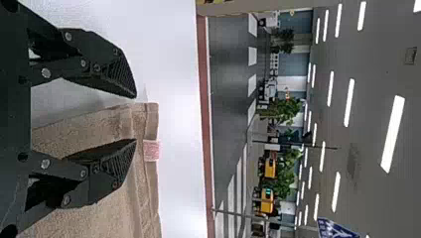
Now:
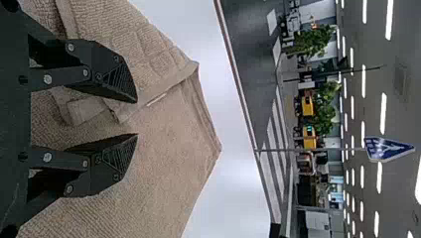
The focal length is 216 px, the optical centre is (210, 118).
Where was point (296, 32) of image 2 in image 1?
[271, 98]
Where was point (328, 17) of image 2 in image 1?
[299, 91]
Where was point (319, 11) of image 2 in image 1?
[293, 84]
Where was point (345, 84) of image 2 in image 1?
[306, 155]
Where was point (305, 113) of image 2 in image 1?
[267, 175]
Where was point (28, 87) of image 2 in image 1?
on the gripper
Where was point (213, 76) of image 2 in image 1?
[184, 198]
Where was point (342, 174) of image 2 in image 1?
out of view
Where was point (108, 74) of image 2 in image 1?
moved
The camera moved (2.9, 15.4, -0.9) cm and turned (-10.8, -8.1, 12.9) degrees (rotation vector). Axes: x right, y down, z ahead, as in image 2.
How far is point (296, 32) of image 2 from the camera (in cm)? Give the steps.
Same point in image 1: (271, 98)
Lens distortion: small
With the camera's turn undone = (271, 98) rotated by (10.8, 8.1, -12.9) degrees = (297, 35)
Parallax in y = 35 − 32 = 3 px, too small to triangulate
Estimated depth ≈ 792.2 cm
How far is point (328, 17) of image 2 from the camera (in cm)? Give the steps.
Same point in image 1: (299, 91)
Lens distortion: small
With the camera's turn undone = (299, 91) rotated by (10.8, 8.1, -12.9) degrees = (329, 19)
Parallax in y = 19 − 17 = 2 px, too small to triangulate
Estimated depth ≈ 757.8 cm
